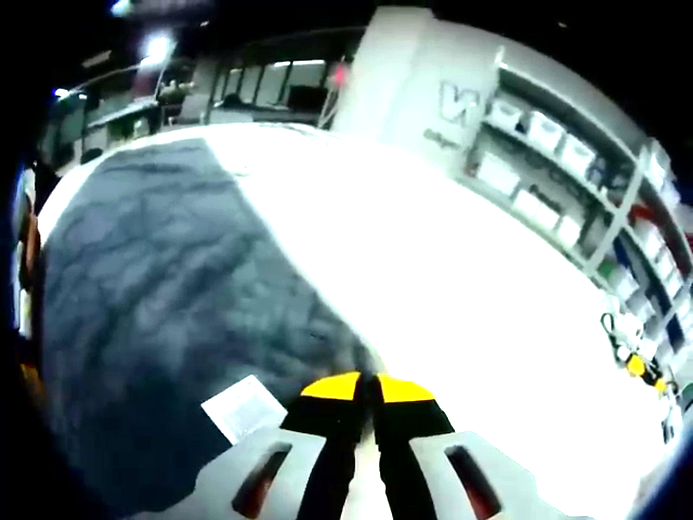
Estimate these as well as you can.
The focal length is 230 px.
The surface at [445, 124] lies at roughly 2.020 metres from the camera.
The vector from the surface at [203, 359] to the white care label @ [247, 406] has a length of 0.035 metres.
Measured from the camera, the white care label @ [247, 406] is 0.085 metres away.
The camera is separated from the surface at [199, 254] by 0.148 metres.
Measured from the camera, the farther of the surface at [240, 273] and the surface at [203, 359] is the surface at [240, 273].
